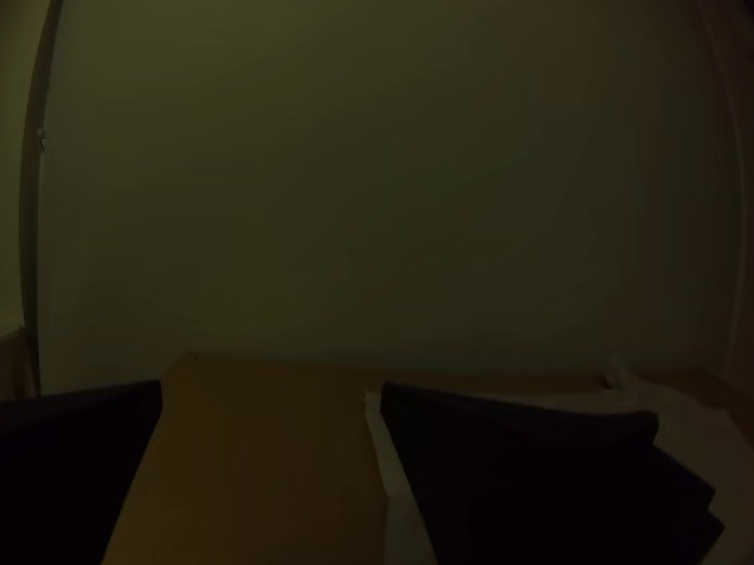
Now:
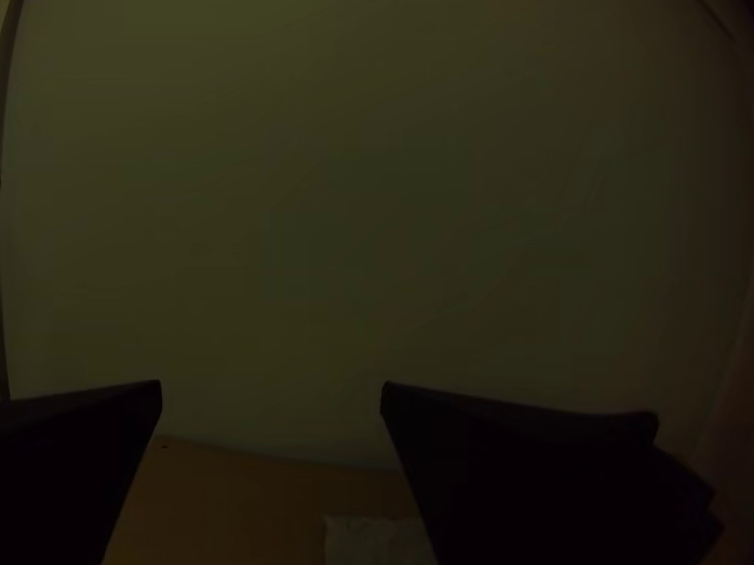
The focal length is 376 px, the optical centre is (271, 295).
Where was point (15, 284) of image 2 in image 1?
[54, 227]
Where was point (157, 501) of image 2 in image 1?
[187, 389]
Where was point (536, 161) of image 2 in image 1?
[501, 81]
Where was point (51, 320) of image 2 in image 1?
[87, 254]
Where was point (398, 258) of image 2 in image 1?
[396, 161]
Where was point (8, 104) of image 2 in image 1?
[52, 76]
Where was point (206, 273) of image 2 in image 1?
[234, 187]
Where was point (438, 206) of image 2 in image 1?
[423, 119]
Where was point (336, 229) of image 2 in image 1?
[341, 141]
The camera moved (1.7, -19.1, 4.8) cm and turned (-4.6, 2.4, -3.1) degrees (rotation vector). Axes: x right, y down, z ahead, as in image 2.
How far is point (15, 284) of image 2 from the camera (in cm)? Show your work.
Match in image 1: (54, 227)
Lens distortion: too large to triangulate
Depth: about 56.8 cm
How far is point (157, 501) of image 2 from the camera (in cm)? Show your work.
Match in image 1: (187, 389)
Lens distortion: too large to triangulate
Depth: about 41.6 cm
